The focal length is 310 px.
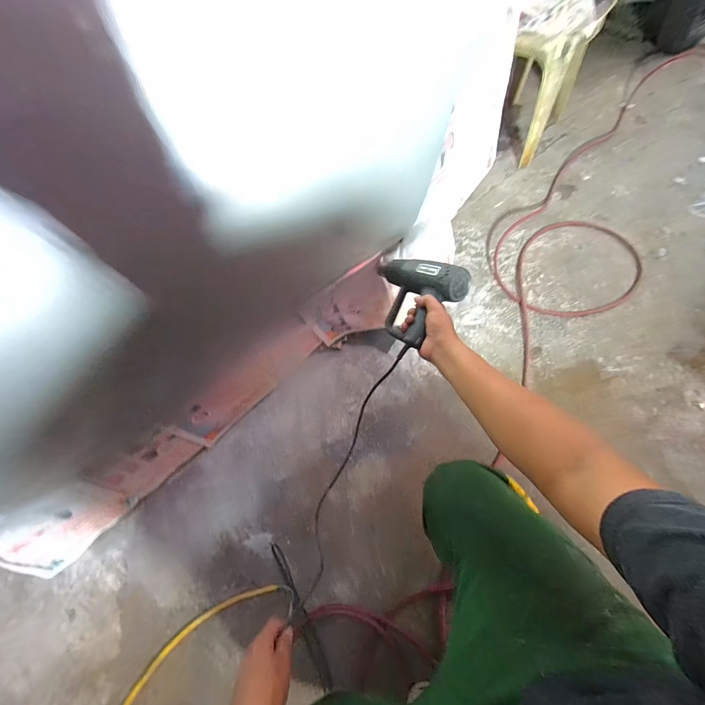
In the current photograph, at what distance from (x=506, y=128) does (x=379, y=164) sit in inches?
59.46

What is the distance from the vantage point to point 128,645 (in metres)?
0.84

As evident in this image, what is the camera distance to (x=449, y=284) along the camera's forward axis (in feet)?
1.84

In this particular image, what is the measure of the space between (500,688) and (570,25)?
1977 mm

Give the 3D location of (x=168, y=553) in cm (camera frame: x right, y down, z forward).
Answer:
(-54.7, 59.9, 91.4)

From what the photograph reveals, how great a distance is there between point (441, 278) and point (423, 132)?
1.177 feet

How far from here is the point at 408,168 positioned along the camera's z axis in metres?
0.73

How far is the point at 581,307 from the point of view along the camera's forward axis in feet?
3.62

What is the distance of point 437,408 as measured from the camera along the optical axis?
3.210ft

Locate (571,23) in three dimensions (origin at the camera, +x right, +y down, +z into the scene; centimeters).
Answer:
(84.8, -127.4, 119.0)

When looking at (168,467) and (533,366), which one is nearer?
(168,467)

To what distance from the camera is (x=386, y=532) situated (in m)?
0.84

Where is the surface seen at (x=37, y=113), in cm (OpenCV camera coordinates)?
(-52.6, -39.9, 51.3)

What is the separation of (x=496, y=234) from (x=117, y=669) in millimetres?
1866

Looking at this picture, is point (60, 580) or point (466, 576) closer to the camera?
point (466, 576)

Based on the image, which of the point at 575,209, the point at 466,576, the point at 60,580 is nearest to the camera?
the point at 466,576

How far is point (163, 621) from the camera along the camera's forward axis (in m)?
0.84

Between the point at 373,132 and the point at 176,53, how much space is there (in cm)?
41.3

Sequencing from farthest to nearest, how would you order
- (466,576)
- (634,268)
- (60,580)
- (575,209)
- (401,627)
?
(575,209), (634,268), (60,580), (401,627), (466,576)

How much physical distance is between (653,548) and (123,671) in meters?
1.24

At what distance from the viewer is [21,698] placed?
2.817ft

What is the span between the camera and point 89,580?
35.94 inches

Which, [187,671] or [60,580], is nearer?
[187,671]
